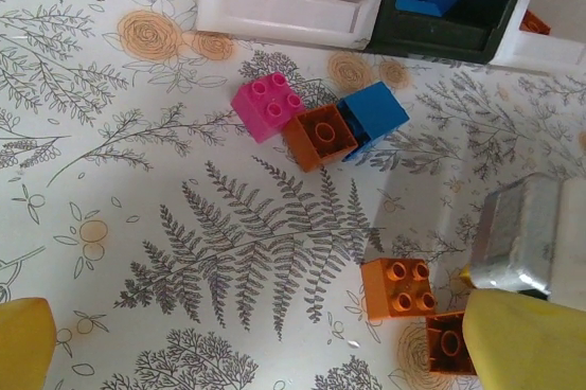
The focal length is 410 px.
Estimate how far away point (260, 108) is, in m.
0.24
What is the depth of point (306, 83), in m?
0.29
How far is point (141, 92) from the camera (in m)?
0.24
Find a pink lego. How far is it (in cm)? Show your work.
Position in the image: (264, 102)
Edge pixels: (242, 120), (290, 88)
Size in pixels = sqrt((290 - 242)^2 + (120 - 88)^2) = 58 px
True size: about 3.5 cm
Distance from the camera = focal length * true size / size in pixels = 410 * 3.5 / 58 = 24.7 cm
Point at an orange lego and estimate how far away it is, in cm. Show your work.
Position in the image: (396, 282)
Edge pixels: (366, 290), (429, 285)
Size in pixels = sqrt((429 - 366)^2 + (290 - 285)^2) = 63 px
True size: about 3.5 cm
Distance from the camera = focal length * true size / size in pixels = 410 * 3.5 / 63 = 22.8 cm
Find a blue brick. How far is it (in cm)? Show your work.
Position in the image: (372, 112)
Edge pixels: (347, 96), (377, 140)
Size in pixels = sqrt((377 - 347)^2 + (140 - 96)^2) = 53 px
True size: about 3.2 cm
Distance from the camera = focal length * true size / size in pixels = 410 * 3.2 / 53 = 24.8 cm
